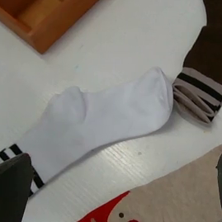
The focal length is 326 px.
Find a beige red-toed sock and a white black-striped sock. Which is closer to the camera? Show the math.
Beige red-toed sock: at (177, 203), depth ≈ 39.7 cm
White black-striped sock: at (96, 121), depth ≈ 44.4 cm
Compare the depths: 39.7 < 44.4
Closer to the camera: beige red-toed sock
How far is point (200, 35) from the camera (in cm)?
47.3
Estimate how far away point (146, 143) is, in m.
0.434
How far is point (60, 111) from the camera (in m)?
0.451
